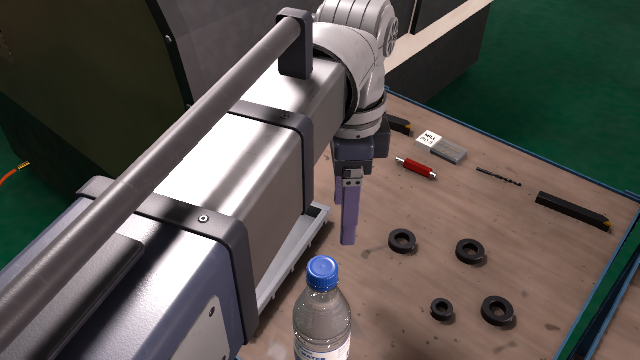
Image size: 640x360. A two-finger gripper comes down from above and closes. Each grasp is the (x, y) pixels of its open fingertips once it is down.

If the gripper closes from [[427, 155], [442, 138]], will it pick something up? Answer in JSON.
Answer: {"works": true}

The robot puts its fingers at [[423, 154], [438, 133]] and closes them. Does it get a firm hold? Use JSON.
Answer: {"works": true}

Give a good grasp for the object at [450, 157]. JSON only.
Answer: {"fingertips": [[432, 158], [450, 139]]}

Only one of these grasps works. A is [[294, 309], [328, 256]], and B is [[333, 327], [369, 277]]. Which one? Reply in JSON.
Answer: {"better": "A", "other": "misses"}

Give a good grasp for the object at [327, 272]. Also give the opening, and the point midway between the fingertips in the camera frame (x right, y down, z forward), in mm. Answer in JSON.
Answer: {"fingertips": [[296, 285], [348, 286]], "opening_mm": 53, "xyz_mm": [3, 108, 533]}

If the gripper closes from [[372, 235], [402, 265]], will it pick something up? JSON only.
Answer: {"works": false, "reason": "slips"}

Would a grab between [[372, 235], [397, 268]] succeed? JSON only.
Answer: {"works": false, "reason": "misses"}

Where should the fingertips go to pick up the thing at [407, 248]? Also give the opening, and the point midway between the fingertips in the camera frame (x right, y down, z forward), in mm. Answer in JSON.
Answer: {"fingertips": [[381, 239], [421, 246]], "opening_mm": 62, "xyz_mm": [126, 98, 816]}

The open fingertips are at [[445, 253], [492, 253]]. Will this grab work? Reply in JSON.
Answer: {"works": true}

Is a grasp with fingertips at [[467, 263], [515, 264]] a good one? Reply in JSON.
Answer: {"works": false, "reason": "finger_hits_object"}

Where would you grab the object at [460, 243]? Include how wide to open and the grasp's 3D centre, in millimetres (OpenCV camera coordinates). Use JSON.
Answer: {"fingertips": [[448, 247], [490, 260]], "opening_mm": 64, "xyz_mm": [227, 112, 801]}

